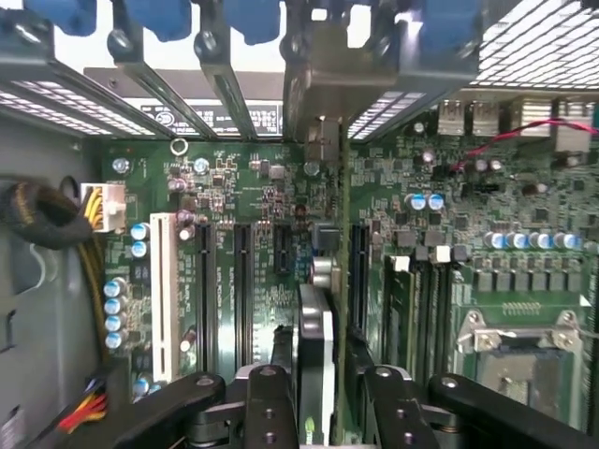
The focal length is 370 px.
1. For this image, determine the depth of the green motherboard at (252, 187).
0.196 metres.
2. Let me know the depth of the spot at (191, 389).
About 0.093 metres.
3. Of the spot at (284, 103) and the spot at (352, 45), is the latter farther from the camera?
nope
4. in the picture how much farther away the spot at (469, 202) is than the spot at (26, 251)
Looks like 0.056 metres.
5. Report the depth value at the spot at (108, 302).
The depth is 0.188 metres.
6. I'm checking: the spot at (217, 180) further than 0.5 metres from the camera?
nope
